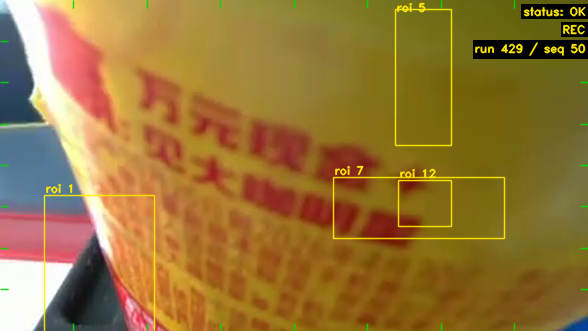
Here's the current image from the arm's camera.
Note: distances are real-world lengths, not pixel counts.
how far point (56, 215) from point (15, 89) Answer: 4.7 inches or so.
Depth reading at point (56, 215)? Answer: 13.6 inches.
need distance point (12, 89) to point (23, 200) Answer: That's roughly 3.8 inches.
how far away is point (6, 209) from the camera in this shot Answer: It's 13.7 inches away.
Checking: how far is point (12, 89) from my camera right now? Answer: About 15.3 inches.
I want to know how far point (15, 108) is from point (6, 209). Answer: 3.9 inches or so.
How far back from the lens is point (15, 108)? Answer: Its depth is about 15.8 inches.
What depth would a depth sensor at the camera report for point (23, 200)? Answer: 14.0 inches or so.
